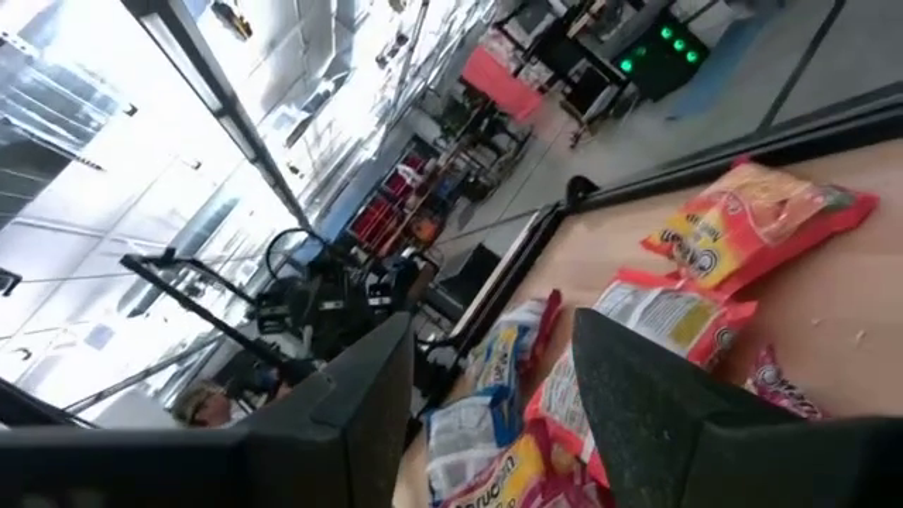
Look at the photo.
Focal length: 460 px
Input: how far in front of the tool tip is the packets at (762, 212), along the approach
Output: About 22 cm.
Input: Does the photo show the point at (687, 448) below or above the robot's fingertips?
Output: Below.
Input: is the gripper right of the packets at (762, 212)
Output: No.
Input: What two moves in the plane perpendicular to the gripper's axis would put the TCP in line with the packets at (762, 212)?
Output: Right by 22 cm, down by 3 cm.
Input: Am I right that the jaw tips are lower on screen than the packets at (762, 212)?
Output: Yes.
